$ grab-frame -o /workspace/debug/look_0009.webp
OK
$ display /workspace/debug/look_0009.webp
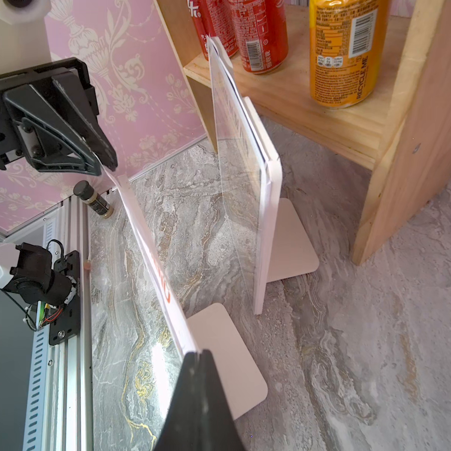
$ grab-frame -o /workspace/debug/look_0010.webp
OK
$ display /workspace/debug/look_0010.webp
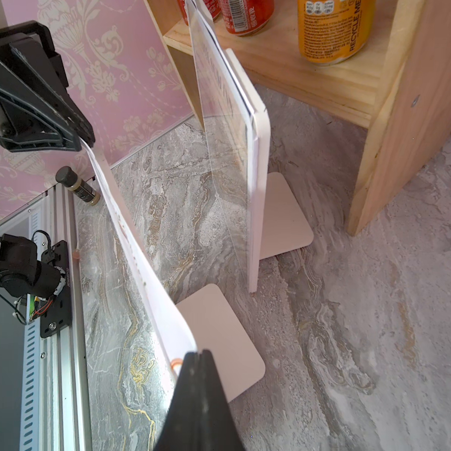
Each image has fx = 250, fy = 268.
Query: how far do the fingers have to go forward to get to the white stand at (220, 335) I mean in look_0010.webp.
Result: 0.212 m.
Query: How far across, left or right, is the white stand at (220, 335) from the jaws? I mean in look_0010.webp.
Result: Right: 0.036 m.
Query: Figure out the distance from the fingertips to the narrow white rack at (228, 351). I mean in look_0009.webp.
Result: 0.341 m.
